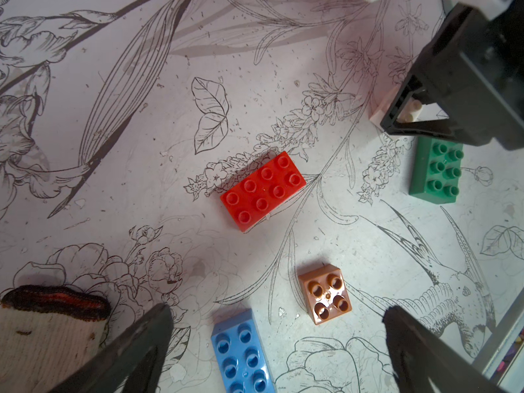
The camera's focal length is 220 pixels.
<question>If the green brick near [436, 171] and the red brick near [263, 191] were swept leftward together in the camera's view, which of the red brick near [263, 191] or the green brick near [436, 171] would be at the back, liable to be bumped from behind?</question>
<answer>the green brick</answer>
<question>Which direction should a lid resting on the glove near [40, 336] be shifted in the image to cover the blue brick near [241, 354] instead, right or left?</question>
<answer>right</answer>
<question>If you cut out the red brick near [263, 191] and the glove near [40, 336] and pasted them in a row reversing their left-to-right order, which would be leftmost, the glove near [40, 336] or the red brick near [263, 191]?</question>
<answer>the red brick</answer>
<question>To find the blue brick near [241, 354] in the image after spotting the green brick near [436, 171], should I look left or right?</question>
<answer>left</answer>
